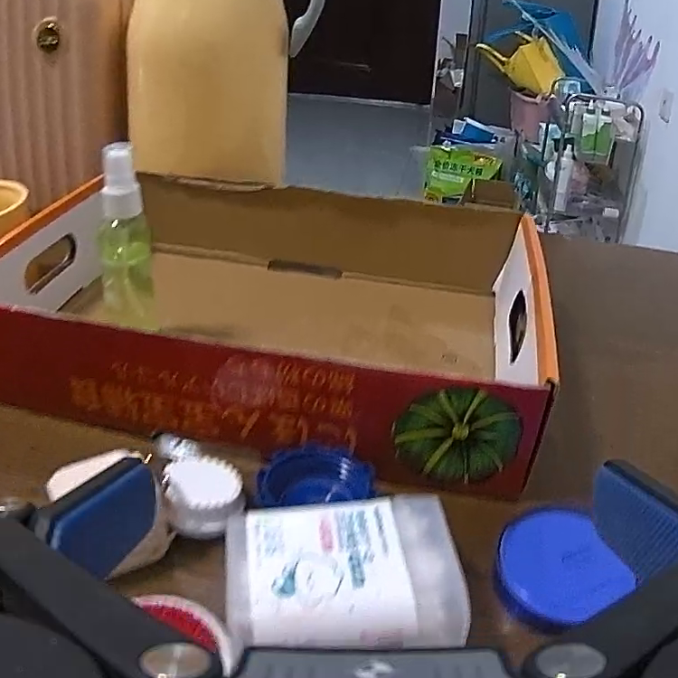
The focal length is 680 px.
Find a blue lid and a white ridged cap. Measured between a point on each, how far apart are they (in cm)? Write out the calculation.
Blue lid: pixel (315, 478), depth: about 29.8 cm
White ridged cap: pixel (203, 495), depth: about 27.9 cm
Difference in the image plane: about 4.8 cm
Depth difference = 29.8 - 27.9 = 1.9 cm
Straight-line distance = sqrt(difference in the image plane^2 + depth difference^2) = sqrt(4.8^2 + 1.9^2) = 5.2 cm
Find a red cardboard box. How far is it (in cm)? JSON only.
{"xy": [249, 387], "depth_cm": 30.2}
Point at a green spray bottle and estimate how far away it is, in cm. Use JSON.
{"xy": [124, 242], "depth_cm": 37.2}
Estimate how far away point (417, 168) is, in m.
3.403
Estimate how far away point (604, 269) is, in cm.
58.0
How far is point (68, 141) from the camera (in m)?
0.516
